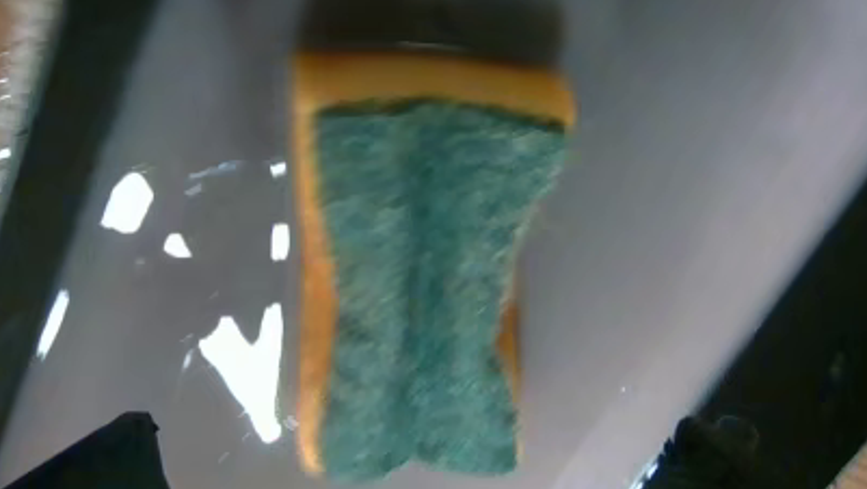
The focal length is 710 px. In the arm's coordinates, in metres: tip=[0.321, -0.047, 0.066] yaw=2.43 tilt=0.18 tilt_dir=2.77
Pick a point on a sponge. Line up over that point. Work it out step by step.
Sponge: at (431, 130)
Going straight down, the gripper lands at: (368, 283)
Gap right in the image ~ 0.012 m
Gap up in the image ~ 0.030 m
Image right, in the arm's axes = (cos(yaw), sin(yaw)) = (cos(2.43), sin(2.43)) = (-0.757, 0.653)
Image up, in the arm's axes = (-sin(yaw), cos(yaw)) = (-0.653, -0.757)
Move = gap right * image right + gap up * image up = 0.012 * (-0.757, 0.653) + 0.030 * (-0.653, -0.757) = (-0.029, -0.015) m
Goal = tip + move = (0.321, -0.047) + (-0.029, -0.015) = (0.292, -0.062) m
Length of the move = sqrt((-0.029)**2 + (-0.015)**2) = 0.033 m
Already lined up (within 0.02 m)? 0.033 >= 0.02, so no
